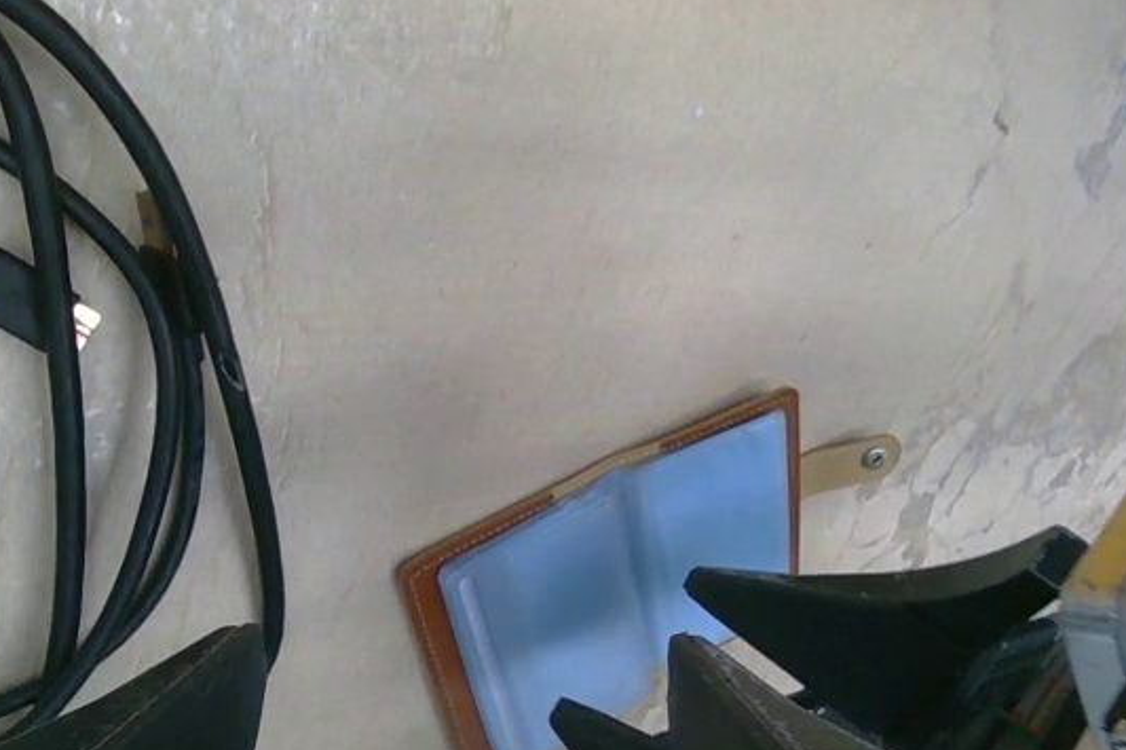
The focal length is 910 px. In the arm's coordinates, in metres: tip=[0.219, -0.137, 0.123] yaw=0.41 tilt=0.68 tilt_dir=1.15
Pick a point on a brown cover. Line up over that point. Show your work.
Brown cover: pixel (419, 575)
Spot straight below the gripper: (271, 458)
Error right in the picture ≈ 0.045 m
Error up in the picture ≈ -0.051 m
Picture right, in the arm's axes = (cos(yaw), sin(yaw)) = (cos(0.41), sin(0.41)) = (0.917, 0.399)
Picture up, in the arm's axes = (-sin(yaw), cos(yaw)) = (-0.399, 0.917)
Move = error right × picture right + error up × picture up = 0.045 × (0.917, 0.399) + (-0.051) × (-0.399, 0.917) = (0.062, -0.029) m
New position = tip + move = (0.219, -0.137) + (0.062, -0.029) = (0.281, -0.166) m
Length of the move = √(0.062² + (-0.029)²) = 0.068 m
Lined up to begin with (within 0.02 m)? 0.068 ≥ 0.02, so no
